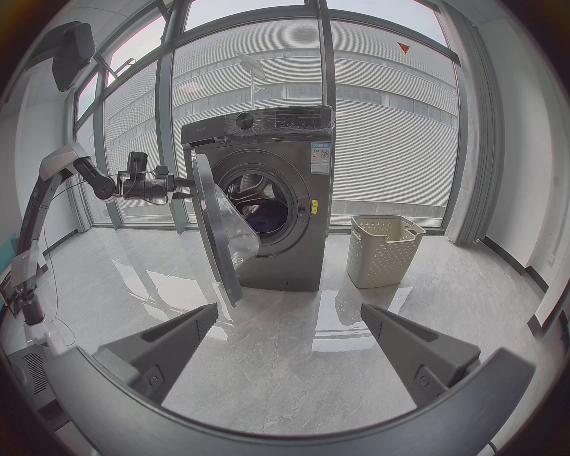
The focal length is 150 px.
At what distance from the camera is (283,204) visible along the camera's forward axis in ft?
2.116

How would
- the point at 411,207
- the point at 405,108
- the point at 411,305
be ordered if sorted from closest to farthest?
the point at 411,305
the point at 405,108
the point at 411,207

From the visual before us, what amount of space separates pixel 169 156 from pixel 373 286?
1953 mm

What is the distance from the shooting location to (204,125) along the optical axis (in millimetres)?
476

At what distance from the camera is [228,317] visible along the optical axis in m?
0.642

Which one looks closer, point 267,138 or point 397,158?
point 267,138

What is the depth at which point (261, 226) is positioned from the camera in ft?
2.316

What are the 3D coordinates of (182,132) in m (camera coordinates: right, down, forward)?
(-0.416, -0.383, 0.489)

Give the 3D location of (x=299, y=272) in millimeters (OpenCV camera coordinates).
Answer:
(69, 218, 719)

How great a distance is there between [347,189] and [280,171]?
90.9cm

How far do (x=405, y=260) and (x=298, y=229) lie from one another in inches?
24.55

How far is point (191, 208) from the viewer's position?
1.505m

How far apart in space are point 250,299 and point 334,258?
24.74 inches

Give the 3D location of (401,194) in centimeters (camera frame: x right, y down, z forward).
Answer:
(108.8, -31.2, 122.4)

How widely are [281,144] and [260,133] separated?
0.266ft

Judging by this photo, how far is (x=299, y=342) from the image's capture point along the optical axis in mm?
537

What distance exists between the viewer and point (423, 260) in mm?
936

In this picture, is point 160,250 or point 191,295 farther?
point 160,250

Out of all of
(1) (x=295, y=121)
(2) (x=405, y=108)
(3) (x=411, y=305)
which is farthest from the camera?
(2) (x=405, y=108)

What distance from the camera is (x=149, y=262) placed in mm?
985

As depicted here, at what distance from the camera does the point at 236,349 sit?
1.649 feet

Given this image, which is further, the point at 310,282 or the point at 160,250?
the point at 160,250

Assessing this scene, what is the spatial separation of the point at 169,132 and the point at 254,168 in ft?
4.435
